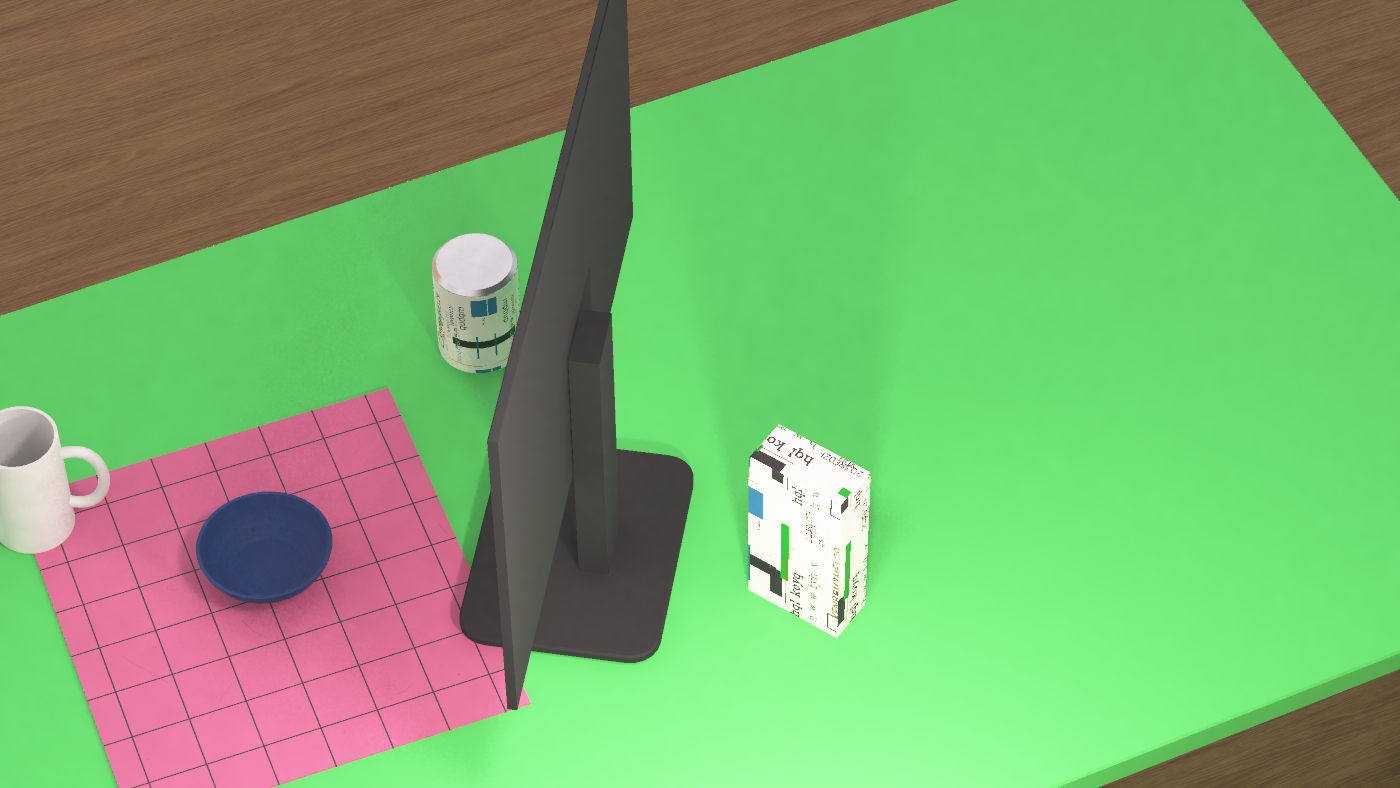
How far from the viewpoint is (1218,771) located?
4227 millimetres

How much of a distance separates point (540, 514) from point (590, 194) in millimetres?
263

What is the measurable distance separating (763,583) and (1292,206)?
0.66 m

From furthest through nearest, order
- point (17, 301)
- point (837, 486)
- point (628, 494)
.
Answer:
point (17, 301)
point (628, 494)
point (837, 486)

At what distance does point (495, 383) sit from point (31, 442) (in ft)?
1.34

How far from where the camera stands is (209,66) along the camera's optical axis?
492.9cm

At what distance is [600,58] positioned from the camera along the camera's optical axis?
3.09 metres

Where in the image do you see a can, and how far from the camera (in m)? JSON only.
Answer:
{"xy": [476, 301], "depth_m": 3.385}

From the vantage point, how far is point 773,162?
3627mm

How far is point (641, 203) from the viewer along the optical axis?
3.60 meters

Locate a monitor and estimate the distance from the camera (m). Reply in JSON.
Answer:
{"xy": [576, 422], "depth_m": 3.156}

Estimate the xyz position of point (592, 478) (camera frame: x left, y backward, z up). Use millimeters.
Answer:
(88, -3208, -69)

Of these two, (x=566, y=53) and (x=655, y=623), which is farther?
(x=566, y=53)

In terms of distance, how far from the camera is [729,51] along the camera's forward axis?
4940mm

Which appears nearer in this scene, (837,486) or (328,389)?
(837,486)

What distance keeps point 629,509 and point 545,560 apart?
24.4 cm

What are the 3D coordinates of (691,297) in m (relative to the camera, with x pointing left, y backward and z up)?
(0.008, -3.520, 0.086)

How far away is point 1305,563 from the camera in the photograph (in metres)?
3.32

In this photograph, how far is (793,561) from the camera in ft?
10.61
